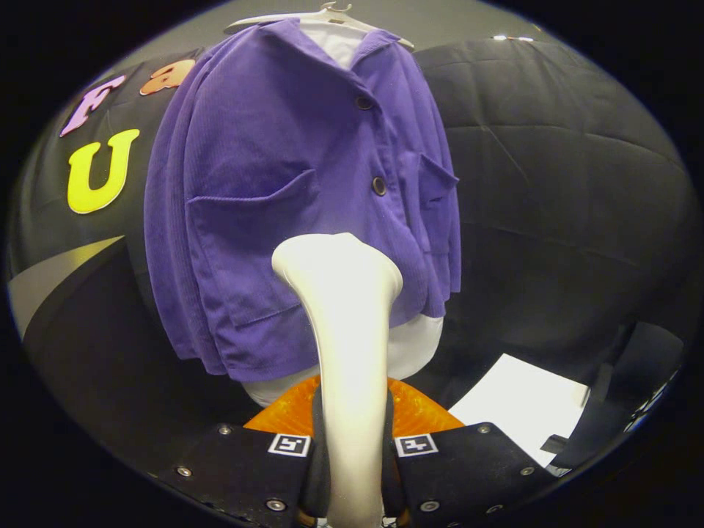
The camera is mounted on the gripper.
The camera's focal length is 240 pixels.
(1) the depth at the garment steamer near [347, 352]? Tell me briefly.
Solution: 11.5 cm or so.
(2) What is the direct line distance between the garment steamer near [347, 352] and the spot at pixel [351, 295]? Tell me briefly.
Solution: Estimated: 3.6 cm.
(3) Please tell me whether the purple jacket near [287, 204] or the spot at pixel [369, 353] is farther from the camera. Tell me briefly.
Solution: That's the purple jacket near [287, 204].
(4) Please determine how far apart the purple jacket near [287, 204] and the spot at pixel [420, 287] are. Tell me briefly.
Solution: Straight line: 16.9 cm.
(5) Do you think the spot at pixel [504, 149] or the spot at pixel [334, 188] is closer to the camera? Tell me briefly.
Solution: The spot at pixel [334, 188] sits closer.
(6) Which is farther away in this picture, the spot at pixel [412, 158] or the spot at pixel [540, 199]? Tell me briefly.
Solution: The spot at pixel [540, 199] is further away.
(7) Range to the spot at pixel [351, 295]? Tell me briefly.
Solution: 13.2 cm, roughly.
